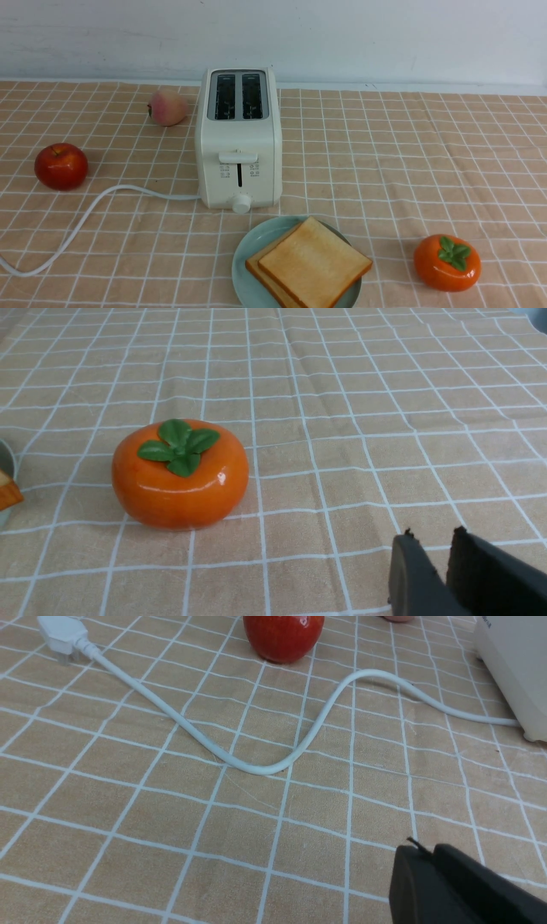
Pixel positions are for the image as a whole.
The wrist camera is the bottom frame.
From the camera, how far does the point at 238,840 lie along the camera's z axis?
9.00 inches

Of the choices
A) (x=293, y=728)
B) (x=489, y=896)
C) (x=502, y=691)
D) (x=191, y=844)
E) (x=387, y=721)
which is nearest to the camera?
(x=489, y=896)

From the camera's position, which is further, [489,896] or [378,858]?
[378,858]

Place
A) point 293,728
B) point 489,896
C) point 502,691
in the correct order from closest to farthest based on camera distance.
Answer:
point 489,896 → point 293,728 → point 502,691

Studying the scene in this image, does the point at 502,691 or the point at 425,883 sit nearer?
the point at 425,883

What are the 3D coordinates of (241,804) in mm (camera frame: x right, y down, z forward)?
(-23, 19, 248)

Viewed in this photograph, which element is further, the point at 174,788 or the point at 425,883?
the point at 174,788

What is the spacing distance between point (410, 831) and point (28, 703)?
0.914 ft

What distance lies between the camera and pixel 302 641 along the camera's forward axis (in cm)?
35.9

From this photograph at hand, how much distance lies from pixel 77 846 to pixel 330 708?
233mm

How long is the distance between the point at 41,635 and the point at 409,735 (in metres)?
0.33

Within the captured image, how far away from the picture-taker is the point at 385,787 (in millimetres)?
294

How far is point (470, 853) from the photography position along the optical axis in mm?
268

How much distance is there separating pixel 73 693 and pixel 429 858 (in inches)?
10.84

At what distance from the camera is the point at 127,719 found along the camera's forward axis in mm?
278

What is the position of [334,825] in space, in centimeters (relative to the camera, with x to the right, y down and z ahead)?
(3.8, 3.4, 25.5)

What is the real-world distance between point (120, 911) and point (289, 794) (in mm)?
126

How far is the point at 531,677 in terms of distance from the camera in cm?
38.1

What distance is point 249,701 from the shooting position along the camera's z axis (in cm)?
32.8

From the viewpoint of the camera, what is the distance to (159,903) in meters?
0.19

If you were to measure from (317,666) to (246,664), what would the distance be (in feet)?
0.25

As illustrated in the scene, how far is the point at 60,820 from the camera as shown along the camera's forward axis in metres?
0.21

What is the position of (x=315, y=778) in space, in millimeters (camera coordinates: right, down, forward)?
(28, 3, 282)
